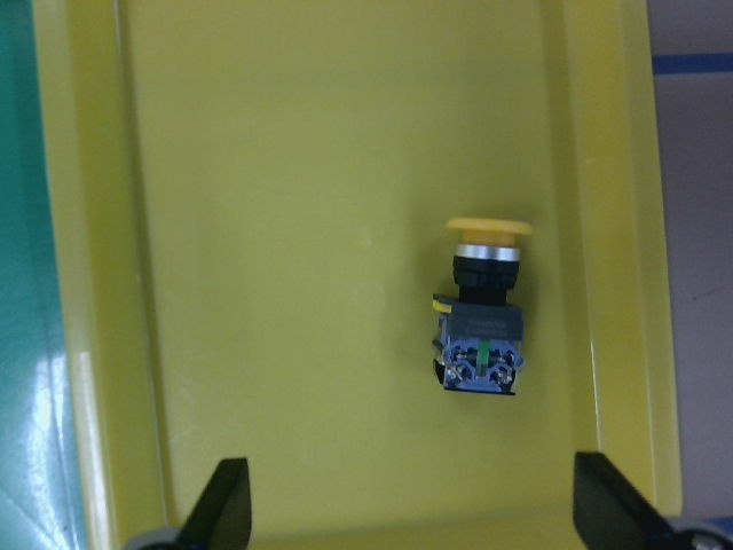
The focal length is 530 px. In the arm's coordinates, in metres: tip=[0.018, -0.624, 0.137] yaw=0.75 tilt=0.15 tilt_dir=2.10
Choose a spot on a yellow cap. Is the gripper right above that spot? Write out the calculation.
Yellow cap: pixel (487, 232)
Going straight down, the gripper lands at: (383, 389)
Gap right in the image ≈ 0.054 m
Gap up in the image ≈ 0.083 m
Image right, in the arm's axes = (cos(yaw), sin(yaw)) = (cos(0.75), sin(0.75)) = (0.732, 0.682)
Image up, in the arm's axes = (-sin(yaw), cos(yaw)) = (-0.682, 0.732)
Move = gap right * image right + gap up * image up = 0.054 * (0.732, 0.682) + 0.083 * (-0.682, 0.732) = (-0.017, 0.098) m
Goal = tip + move = (0.018, -0.624) + (-0.017, 0.098) = (0.001, -0.526) m
Length of the move = sqrt((-0.017)^2 + 0.098^2) = 0.099 m
Lined up (within 0.02 m)? 0.099 >= 0.02, so no
